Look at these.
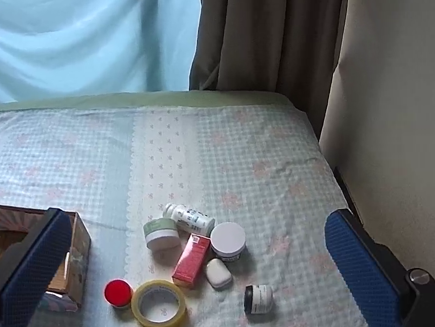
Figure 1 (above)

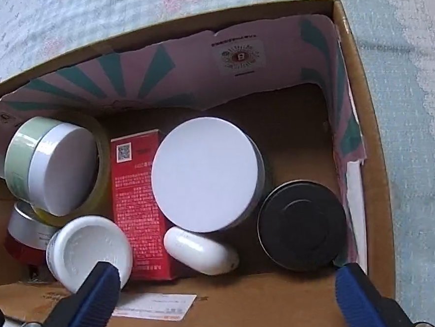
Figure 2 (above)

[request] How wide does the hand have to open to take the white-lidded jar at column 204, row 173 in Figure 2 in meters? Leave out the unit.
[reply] 0.067
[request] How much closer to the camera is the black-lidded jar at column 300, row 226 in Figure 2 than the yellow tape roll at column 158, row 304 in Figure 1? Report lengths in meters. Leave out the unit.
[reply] 0.317
